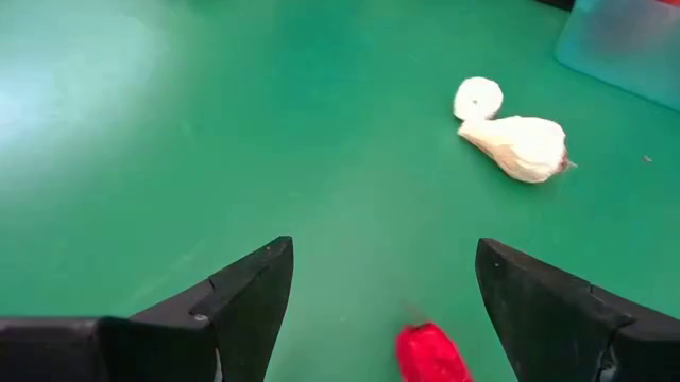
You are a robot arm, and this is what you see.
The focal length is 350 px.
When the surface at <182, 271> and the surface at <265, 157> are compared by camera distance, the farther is the surface at <265, 157>.
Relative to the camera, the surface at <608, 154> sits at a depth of 264 millimetres.
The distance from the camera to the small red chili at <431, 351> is 153 millimetres.
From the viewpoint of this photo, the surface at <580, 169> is 251 millimetres away.
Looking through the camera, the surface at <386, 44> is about 326 millimetres away.
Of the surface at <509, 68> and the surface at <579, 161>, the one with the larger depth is the surface at <509, 68>.
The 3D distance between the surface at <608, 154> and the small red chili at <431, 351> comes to 224 millimetres.
